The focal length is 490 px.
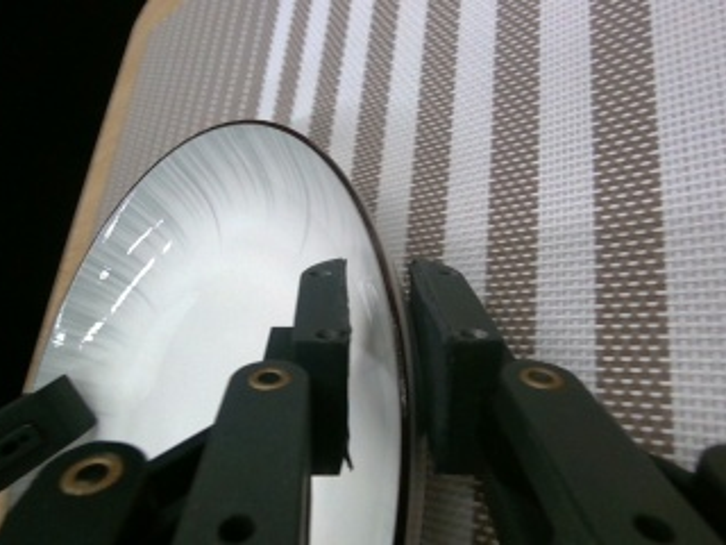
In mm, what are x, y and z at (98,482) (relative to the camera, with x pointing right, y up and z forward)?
(-30, -24, 53)

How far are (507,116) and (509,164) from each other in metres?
0.013

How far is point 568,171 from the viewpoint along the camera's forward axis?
0.105 m

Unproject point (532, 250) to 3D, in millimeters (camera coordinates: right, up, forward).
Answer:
(35, 5, 105)

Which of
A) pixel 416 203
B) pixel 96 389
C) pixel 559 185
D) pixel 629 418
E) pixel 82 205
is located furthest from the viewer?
pixel 82 205

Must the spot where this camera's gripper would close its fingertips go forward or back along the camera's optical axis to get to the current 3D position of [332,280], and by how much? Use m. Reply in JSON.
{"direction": "back", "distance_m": 0.022}

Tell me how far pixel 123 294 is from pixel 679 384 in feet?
0.593

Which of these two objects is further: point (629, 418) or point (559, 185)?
point (559, 185)

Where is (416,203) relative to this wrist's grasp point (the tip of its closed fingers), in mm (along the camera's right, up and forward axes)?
(11, 24, 17)

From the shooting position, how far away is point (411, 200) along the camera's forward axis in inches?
5.14

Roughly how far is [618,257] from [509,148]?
3.7 cm

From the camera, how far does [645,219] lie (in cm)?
9.3

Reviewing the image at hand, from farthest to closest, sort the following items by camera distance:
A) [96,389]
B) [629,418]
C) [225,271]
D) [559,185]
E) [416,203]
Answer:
[96,389] → [225,271] → [416,203] → [559,185] → [629,418]

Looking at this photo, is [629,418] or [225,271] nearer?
[629,418]

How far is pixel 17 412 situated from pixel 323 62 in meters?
0.164

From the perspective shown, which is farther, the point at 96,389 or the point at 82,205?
the point at 82,205

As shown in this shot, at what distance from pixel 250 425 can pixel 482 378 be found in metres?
0.033

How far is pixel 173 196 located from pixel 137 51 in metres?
0.222

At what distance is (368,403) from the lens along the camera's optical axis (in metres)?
0.098

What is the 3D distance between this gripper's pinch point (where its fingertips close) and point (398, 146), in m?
0.050

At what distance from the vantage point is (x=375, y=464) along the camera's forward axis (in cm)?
9.4

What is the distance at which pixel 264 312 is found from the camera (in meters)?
0.143

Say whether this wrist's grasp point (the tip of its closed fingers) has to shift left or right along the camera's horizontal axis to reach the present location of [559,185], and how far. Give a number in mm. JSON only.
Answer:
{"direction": "right", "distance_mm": 38}

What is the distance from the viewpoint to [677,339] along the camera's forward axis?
3.33 inches

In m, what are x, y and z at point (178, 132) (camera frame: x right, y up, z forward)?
(-0.093, 0.070, 0.243)

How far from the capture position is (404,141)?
0.138 metres

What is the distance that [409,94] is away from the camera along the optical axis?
14.3 centimetres
